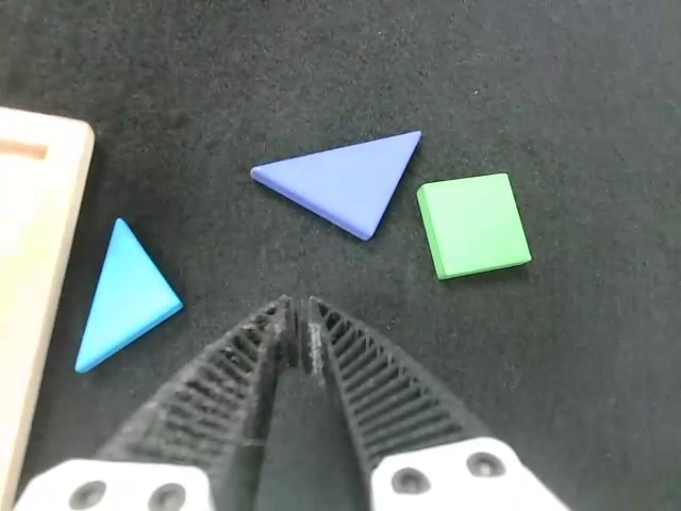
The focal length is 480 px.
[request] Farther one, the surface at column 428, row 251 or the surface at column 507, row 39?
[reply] surface at column 507, row 39
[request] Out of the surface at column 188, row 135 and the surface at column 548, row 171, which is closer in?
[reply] surface at column 188, row 135
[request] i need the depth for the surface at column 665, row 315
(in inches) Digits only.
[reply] 7.7
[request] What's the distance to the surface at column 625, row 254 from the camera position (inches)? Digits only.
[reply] 7.8
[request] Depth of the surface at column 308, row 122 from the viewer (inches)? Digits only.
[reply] 7.2
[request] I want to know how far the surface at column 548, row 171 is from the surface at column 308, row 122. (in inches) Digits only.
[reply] 4.0
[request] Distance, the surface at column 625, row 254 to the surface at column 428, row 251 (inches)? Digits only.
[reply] 3.4
